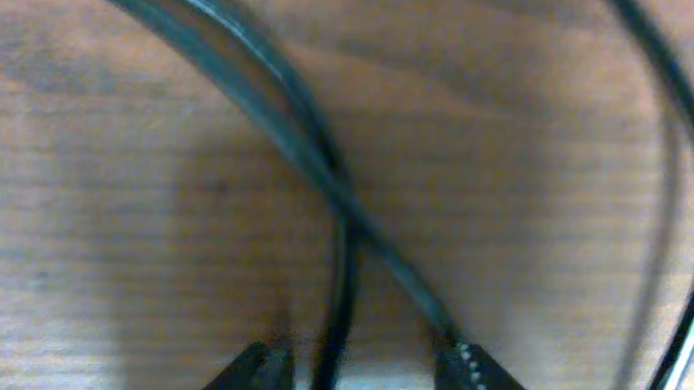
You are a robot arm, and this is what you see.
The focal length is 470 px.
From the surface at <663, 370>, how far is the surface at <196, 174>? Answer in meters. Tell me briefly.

About 0.112 metres, straight-line.

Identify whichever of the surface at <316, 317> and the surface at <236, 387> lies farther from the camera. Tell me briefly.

Farther: the surface at <316, 317>

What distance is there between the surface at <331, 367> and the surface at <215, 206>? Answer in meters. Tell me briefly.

That's roughly 0.041 metres.

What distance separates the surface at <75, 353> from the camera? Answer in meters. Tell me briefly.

Its depth is about 0.093 metres.

